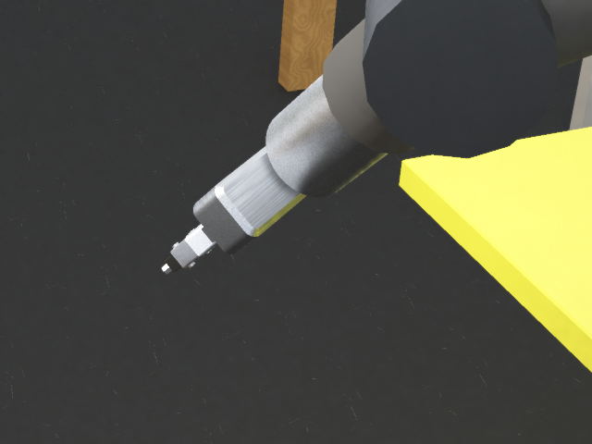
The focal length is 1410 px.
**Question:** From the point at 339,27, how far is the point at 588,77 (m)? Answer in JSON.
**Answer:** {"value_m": 0.65}

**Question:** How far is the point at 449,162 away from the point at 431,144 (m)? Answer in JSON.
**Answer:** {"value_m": 0.65}

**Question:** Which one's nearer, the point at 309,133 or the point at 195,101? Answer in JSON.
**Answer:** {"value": "point at 309,133"}

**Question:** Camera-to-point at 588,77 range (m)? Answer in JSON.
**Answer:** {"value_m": 2.62}

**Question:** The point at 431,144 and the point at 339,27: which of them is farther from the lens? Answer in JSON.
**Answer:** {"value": "point at 339,27"}

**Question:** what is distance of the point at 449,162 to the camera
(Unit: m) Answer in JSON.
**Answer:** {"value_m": 1.30}

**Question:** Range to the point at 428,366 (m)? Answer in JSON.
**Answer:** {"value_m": 2.03}

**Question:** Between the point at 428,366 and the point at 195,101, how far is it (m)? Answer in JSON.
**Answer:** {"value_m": 0.90}

